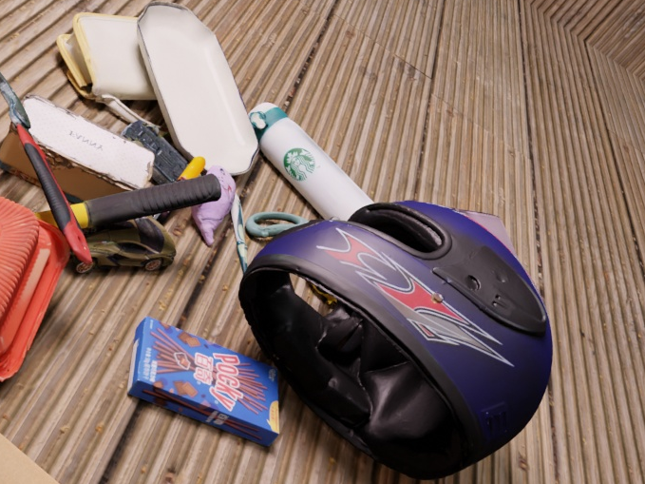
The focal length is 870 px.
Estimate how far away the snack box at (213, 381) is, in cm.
86.7
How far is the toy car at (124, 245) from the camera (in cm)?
94.4
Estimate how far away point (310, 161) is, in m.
1.189
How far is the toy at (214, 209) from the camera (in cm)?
107.4
